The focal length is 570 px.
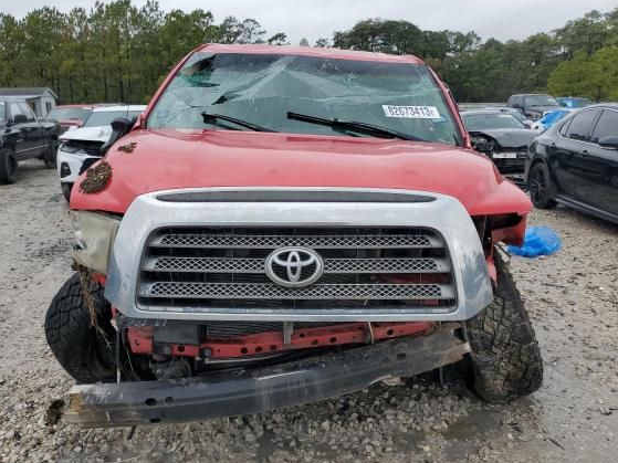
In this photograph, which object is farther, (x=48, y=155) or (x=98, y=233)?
(x=48, y=155)

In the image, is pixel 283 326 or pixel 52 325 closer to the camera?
pixel 283 326

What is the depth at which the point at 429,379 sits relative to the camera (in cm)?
353

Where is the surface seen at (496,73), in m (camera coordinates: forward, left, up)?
(70.48, -22.99, 19.35)

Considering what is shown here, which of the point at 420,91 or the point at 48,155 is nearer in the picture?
the point at 420,91

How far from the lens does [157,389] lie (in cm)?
236

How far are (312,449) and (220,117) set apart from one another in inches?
77.1

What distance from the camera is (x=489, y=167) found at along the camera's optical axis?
286cm

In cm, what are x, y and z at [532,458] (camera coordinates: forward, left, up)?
(279, -109, -111)

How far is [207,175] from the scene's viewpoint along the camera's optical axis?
7.95ft

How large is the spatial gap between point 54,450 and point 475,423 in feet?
7.19

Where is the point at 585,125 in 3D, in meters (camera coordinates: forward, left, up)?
(7.96, -3.81, 1.46)

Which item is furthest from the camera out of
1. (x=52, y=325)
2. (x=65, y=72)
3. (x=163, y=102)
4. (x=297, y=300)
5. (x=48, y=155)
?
(x=65, y=72)

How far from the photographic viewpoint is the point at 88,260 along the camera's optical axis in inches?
96.3

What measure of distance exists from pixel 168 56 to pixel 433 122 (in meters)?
41.5

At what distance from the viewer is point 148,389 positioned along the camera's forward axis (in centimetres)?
237

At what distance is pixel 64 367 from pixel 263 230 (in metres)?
1.55

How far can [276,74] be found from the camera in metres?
3.89

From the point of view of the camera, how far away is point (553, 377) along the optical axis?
3600 mm

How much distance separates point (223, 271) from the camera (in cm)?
226

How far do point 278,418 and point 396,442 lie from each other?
2.14ft

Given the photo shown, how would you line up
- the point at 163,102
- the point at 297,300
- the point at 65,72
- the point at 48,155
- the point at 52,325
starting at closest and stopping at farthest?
the point at 297,300 → the point at 52,325 → the point at 163,102 → the point at 48,155 → the point at 65,72

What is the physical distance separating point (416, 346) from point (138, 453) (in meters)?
1.48
